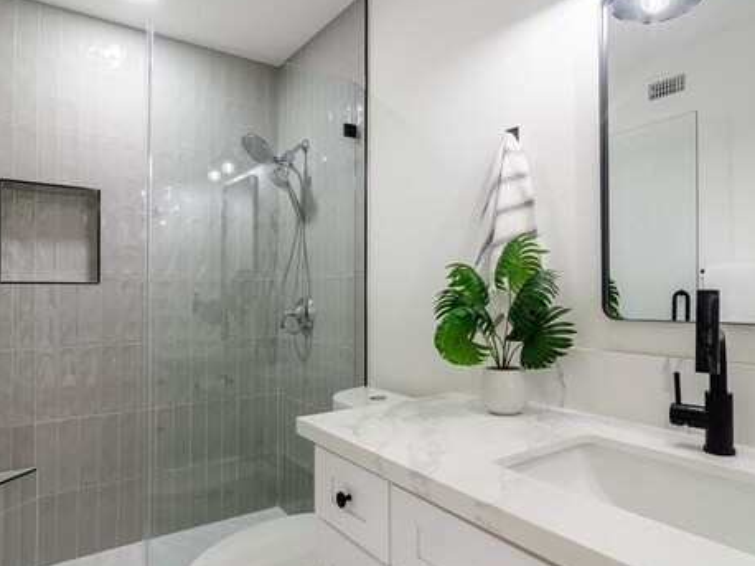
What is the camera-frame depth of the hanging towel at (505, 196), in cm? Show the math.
Edges: (508, 129), (491, 277)
Real size across the view ≈ 38.6 cm
Size in the image = √((508 − 491)² + (277 − 129)²) = 149 px
Focal length ≈ 490 px
Depth = focal length × real size ÷ size in the image = 490 × 38.6 ÷ 149 = 126.9 cm
